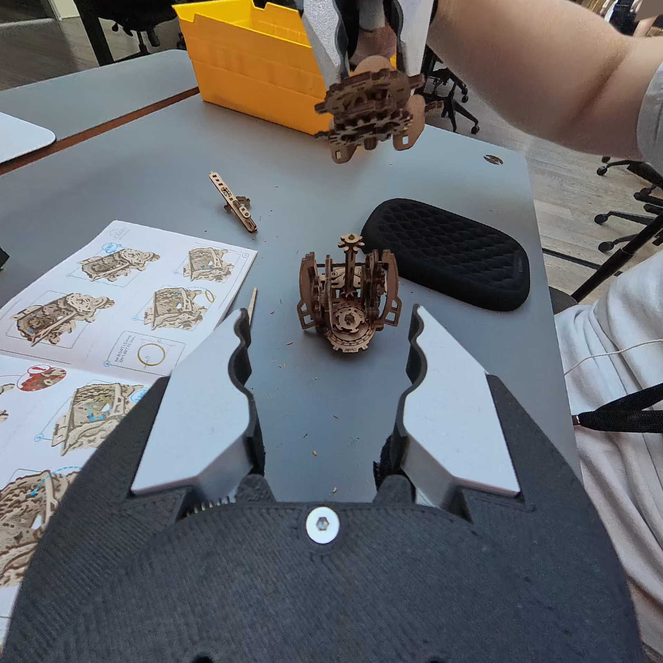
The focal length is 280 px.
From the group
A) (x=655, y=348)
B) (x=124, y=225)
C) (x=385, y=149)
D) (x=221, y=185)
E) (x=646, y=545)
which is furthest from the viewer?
(x=385, y=149)

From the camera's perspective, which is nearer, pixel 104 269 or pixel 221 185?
pixel 104 269

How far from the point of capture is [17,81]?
78.11 inches

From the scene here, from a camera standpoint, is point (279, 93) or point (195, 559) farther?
point (279, 93)

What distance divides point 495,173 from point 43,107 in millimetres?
669

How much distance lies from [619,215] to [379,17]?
2.609m

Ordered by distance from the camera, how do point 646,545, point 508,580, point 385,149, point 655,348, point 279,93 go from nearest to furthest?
point 508,580 < point 646,545 < point 655,348 < point 279,93 < point 385,149

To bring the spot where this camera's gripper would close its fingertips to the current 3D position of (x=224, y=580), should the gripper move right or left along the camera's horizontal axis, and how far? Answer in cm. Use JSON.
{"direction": "left", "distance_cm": 1.6}

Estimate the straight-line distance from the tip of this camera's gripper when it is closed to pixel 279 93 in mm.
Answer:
432

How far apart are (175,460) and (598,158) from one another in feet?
13.814

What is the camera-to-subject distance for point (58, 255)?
23.8 cm

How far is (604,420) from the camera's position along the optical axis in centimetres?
21.6

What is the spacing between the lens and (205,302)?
0.227m

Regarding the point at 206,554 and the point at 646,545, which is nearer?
the point at 206,554

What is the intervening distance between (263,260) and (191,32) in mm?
387

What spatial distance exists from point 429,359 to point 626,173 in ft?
13.301

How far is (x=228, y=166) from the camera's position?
1.176 feet

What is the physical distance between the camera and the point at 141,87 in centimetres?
45.8

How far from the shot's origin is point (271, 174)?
36.3cm

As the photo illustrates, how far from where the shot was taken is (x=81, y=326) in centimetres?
19.5

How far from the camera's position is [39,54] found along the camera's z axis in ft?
7.618

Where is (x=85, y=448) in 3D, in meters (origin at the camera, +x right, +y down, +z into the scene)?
(-0.131, 0.062, 0.149)

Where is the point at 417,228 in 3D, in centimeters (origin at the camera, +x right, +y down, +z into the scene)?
(9.5, -11.4, 30.8)

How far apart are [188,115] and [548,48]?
457mm

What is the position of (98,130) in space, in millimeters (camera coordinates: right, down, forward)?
(-303, -262, 362)

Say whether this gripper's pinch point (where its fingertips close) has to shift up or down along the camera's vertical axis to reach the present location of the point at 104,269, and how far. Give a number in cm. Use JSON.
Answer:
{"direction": "up", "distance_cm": 3.8}

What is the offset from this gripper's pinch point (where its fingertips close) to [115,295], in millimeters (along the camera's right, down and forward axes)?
(-168, -14, 64)
